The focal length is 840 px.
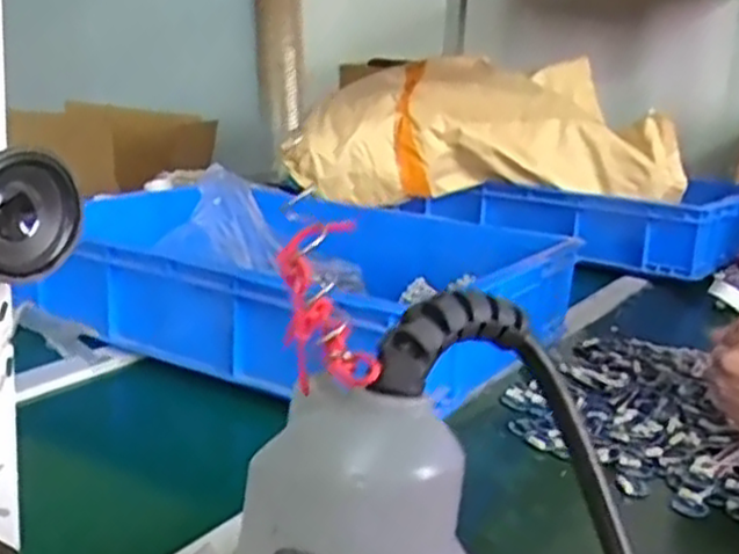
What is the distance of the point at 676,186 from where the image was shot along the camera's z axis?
4.896 feet

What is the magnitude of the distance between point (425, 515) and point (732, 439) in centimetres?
66.5

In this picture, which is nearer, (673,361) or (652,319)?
(673,361)

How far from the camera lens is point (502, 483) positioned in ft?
2.186

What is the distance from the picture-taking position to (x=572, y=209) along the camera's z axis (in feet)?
4.627

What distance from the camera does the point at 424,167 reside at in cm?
148.9

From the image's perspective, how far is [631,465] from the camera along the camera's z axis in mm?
725

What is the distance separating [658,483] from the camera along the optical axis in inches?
27.91

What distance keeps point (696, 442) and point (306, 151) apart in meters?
0.878

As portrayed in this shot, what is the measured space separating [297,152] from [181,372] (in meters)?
0.688

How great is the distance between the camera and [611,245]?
51.70 inches

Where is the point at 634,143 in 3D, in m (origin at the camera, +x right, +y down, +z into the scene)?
(0.455, -0.231, 1.452)

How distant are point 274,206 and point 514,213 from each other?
47.2 cm

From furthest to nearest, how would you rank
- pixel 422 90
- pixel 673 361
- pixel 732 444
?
pixel 422 90, pixel 673 361, pixel 732 444

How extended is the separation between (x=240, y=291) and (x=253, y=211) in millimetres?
272

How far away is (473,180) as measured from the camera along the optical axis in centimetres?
149.3

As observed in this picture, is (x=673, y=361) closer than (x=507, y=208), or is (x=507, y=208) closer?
(x=673, y=361)

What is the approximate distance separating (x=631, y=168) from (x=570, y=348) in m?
0.589

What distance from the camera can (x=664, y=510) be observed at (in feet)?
2.236

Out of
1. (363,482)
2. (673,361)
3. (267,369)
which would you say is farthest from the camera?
(673,361)

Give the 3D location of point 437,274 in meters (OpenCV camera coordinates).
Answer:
(0.098, -0.004, 1.202)

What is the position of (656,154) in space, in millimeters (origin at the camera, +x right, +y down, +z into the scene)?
(497, -212, 1463)

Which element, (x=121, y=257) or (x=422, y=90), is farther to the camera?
(x=422, y=90)
